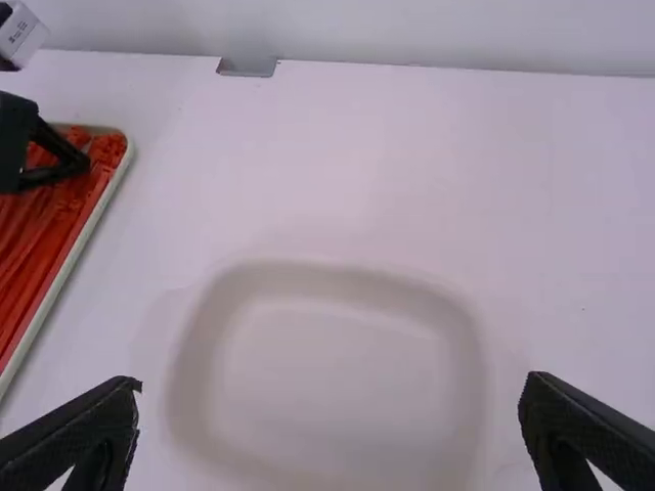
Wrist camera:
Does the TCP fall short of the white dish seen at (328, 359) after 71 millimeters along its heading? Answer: yes
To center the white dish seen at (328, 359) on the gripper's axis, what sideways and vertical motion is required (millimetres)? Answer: Shift 2 millimeters left and 112 millimeters down.
